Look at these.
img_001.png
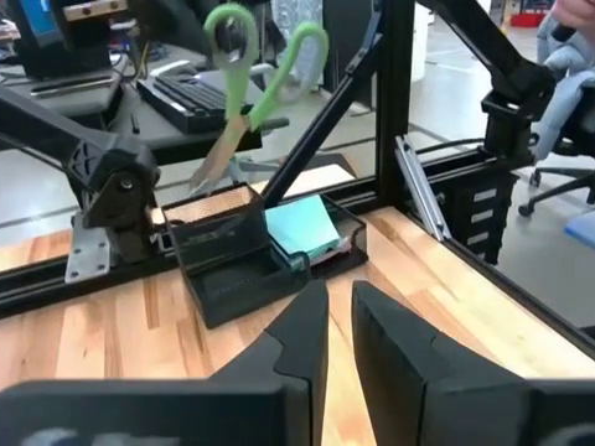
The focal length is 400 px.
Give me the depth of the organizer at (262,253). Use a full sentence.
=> The organizer at (262,253) lies at roughly 47.3 centimeters from the camera.
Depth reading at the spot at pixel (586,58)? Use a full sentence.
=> The camera depth at the spot at pixel (586,58) is 172.7 centimeters.
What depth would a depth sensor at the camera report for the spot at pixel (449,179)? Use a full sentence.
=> The camera depth at the spot at pixel (449,179) is 61.0 centimeters.
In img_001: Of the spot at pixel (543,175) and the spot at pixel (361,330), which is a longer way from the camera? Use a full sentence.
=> Looking at the spot at pixel (543,175) and the spot at pixel (361,330), the one further back is the spot at pixel (543,175).
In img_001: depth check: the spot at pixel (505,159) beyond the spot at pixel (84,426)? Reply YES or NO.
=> YES
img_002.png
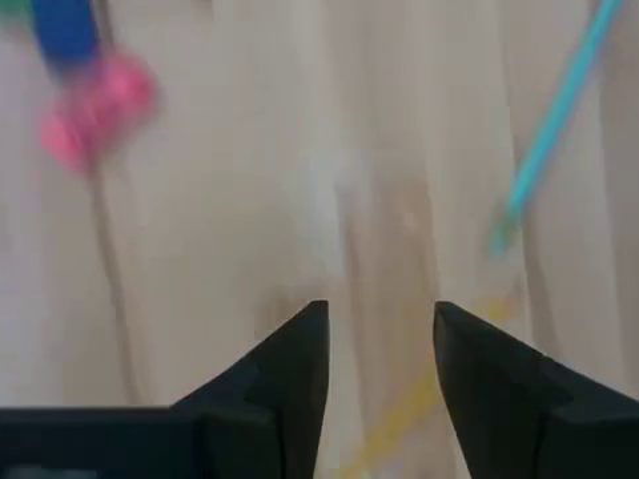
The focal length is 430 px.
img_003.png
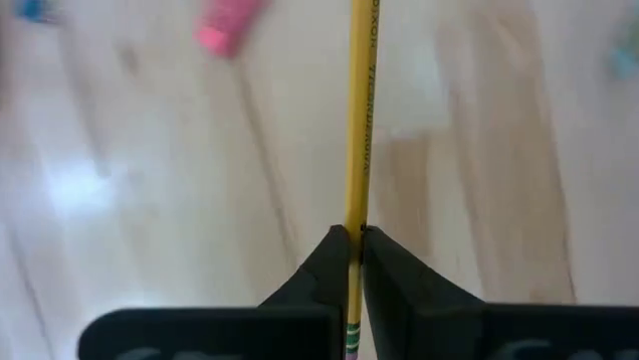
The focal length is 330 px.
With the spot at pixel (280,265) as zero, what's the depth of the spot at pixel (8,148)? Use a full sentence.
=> Behind the spot at pixel (280,265), at a greater camera distance, sits the spot at pixel (8,148), by 3.9 centimeters.
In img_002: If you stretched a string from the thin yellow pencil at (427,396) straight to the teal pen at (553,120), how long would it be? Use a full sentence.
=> The distance of the thin yellow pencil at (427,396) from the teal pen at (553,120) is about 14.5 centimeters.
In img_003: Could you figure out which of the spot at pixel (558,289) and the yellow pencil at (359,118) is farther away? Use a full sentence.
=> Looking at the spot at pixel (558,289) and the yellow pencil at (359,118), the one further back is the spot at pixel (558,289).
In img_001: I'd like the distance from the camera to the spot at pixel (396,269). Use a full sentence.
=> From the lens, the spot at pixel (396,269) is about 47.4 centimeters away.
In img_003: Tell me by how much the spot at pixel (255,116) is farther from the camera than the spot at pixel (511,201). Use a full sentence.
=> Seen from the camera, the spot at pixel (255,116) lies further off than the spot at pixel (511,201) by about 2.6 centimeters.
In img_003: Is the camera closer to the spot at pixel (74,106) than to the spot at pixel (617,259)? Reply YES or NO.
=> NO
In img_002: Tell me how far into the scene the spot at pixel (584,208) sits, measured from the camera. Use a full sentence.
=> In camera coordinates, the spot at pixel (584,208) has a depth of 20.3 centimeters.
